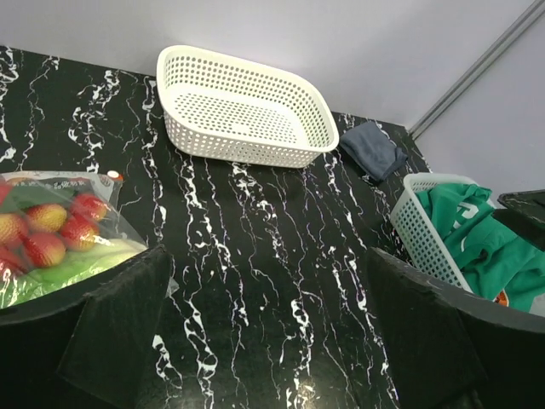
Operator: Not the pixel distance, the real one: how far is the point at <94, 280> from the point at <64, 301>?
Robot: ~17 mm
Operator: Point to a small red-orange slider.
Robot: <113, 175>
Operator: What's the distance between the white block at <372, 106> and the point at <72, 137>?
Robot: Not in frame
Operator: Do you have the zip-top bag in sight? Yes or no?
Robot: Yes
